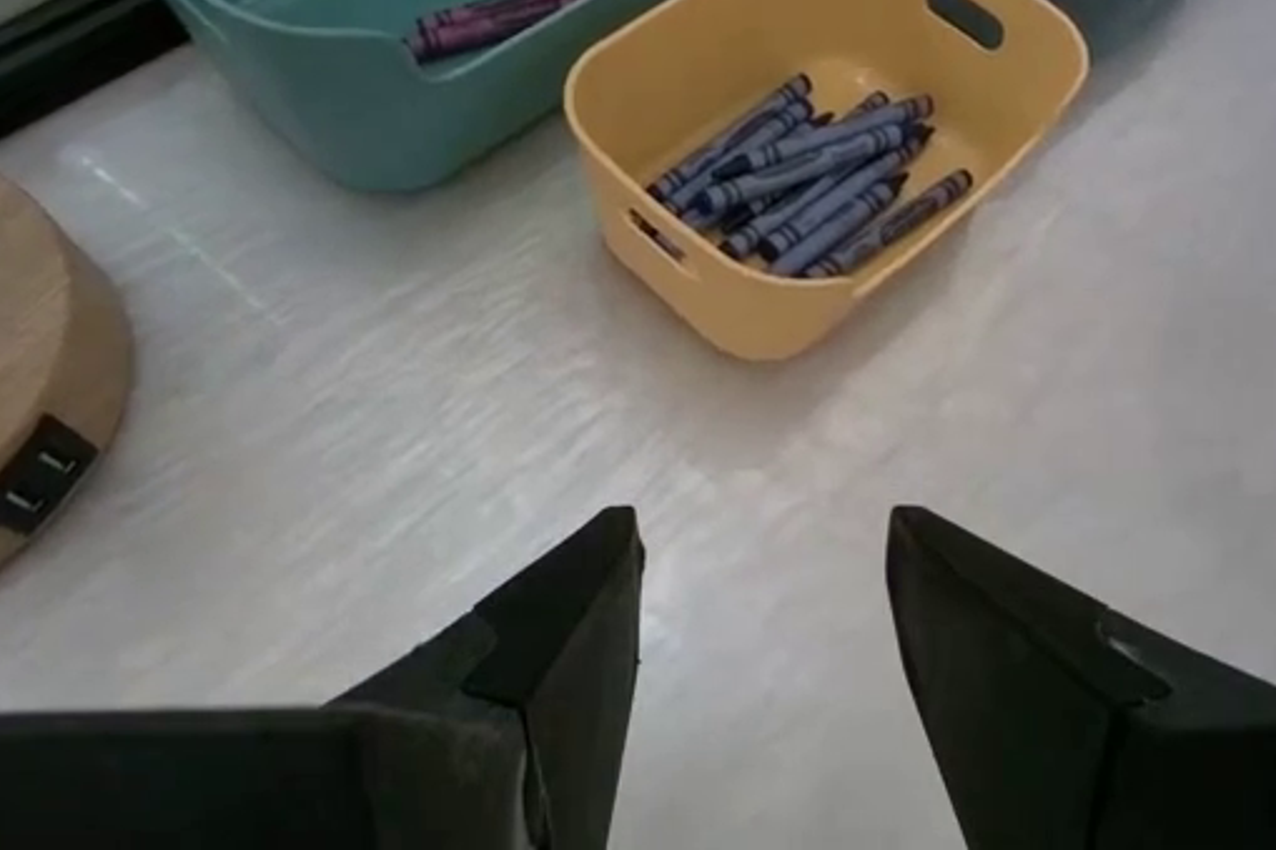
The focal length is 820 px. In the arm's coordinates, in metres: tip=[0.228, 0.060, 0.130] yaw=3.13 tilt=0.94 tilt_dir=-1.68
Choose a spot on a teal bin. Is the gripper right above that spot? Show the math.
Teal bin: pixel (394, 131)
Going straight down, the gripper lands at: (661, 740)
Error right in the picture ≈ -0.093 m
Error up in the picture ≈ 0.164 m
Picture right, in the arm's axes = (cos(yaw), sin(yaw)) = (cos(3.13), sin(3.13)) = (-1.000, 0.012)
Picture up, in the arm's axes = (-sin(yaw), cos(yaw)) = (-0.012, -1.000)
Move = error right × picture right + error up × picture up = -0.093 × (-1.000, 0.012) + 0.164 × (-0.012, -1.000) = (0.091, -0.165) m
Target = tip + move = (0.228, 0.060) + (0.091, -0.165) = (0.319, -0.105) m
Distance to move = √(0.091² + (-0.165)²) = 0.188 m
Lined up (within 0.02 m)? 0.188 ≥ 0.02, so no
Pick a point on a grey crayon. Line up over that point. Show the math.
Grey crayon: pixel (908, 111)
Going straight down, the gripper lands at: (661, 740)
Error right in the picture ≈ 0.081 m
Error up in the picture ≈ 0.210 m
Picture right, in the arm's axes = (cos(yaw), sin(yaw)) = (cos(3.13), sin(3.13)) = (-1.000, 0.012)
Picture up, in the arm's axes = (-sin(yaw), cos(yaw)) = (-0.012, -1.000)
Move = error right × picture right + error up × picture up = 0.081 × (-1.000, 0.012) + 0.210 × (-0.012, -1.000) = (-0.084, -0.209) m
Target = tip + move = (0.228, 0.060) + (-0.084, -0.209) = (0.144, -0.149) m
Distance to move = √((-0.084)² + (-0.209)²) = 0.225 m
Lined up to begin with (within 0.02 m)? 0.225 ≥ 0.02, so no
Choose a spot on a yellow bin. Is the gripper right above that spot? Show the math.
Yellow bin: pixel (836, 13)
Going straight down, the gripper lands at: (661, 740)
Error right in the picture ≈ 0.053 m
Error up in the picture ≈ 0.245 m
Picture right, in the arm's axes = (cos(yaw), sin(yaw)) = (cos(3.13), sin(3.13)) = (-1.000, 0.012)
Picture up, in the arm's axes = (-sin(yaw), cos(yaw)) = (-0.012, -1.000)
Move = error right × picture right + error up × picture up = 0.053 × (-1.000, 0.012) + 0.245 × (-0.012, -1.000) = (-0.056, -0.244) m
Target = tip + move = (0.228, 0.060) + (-0.056, -0.244) = (0.172, -0.184) m
Distance to move = √((-0.056)² + (-0.244)²) = 0.250 m
Lined up (within 0.02 m)? 0.250 ≥ 0.02, so no
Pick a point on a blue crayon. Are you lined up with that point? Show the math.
Blue crayon: pixel (868, 206)
Going straight down, the gripper lands at: (661, 740)
Error right in the picture ≈ 0.065 m
Error up in the picture ≈ 0.173 m
Picture right, in the arm's axes = (cos(yaw), sin(yaw)) = (cos(3.13), sin(3.13)) = (-1.000, 0.012)
Picture up, in the arm's axes = (-sin(yaw), cos(yaw)) = (-0.012, -1.000)
Move = error right × picture right + error up × picture up = 0.065 × (-1.000, 0.012) + 0.173 × (-0.012, -1.000) = (-0.067, -0.172) m
Target = tip + move = (0.228, 0.060) + (-0.067, -0.172) = (0.161, -0.112) m
Distance to move = √((-0.067)² + (-0.172)²) = 0.185 m
Lined up (within 0.02 m)? 0.185 ≥ 0.02, so no
